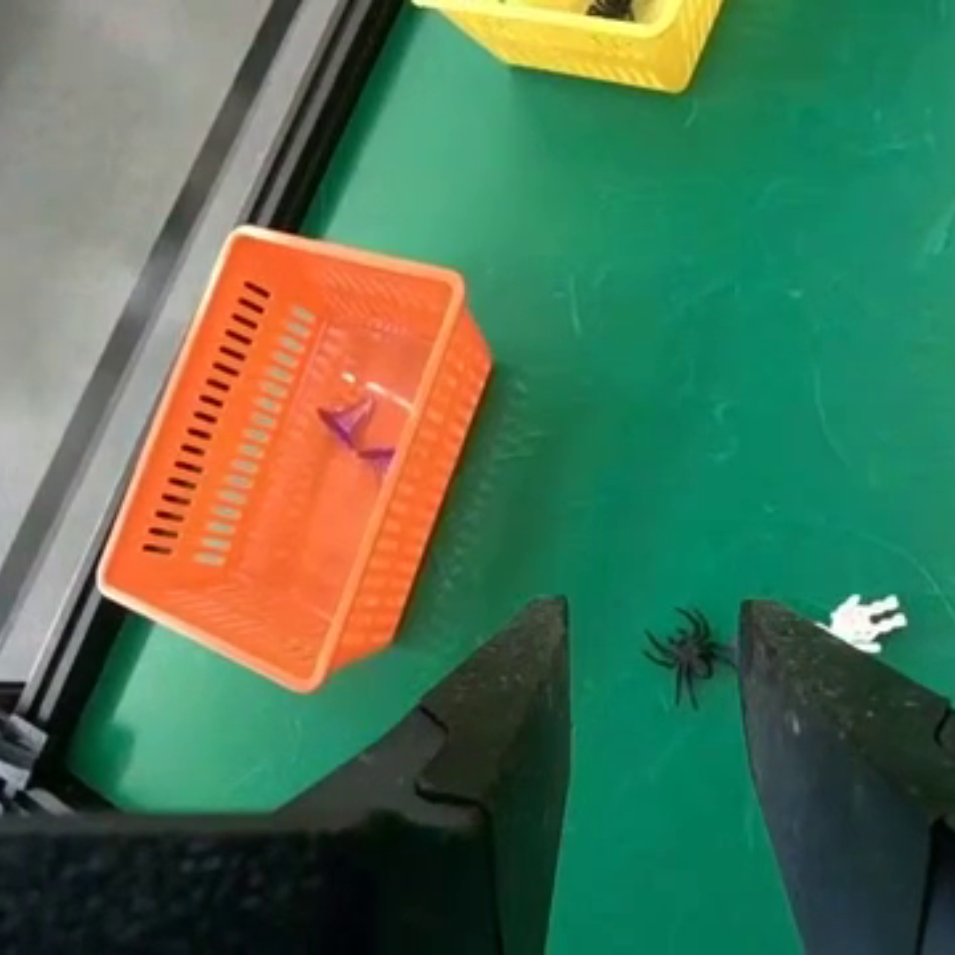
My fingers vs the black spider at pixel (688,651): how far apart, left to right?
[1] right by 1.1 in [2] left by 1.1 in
1
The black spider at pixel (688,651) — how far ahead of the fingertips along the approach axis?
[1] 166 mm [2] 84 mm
1
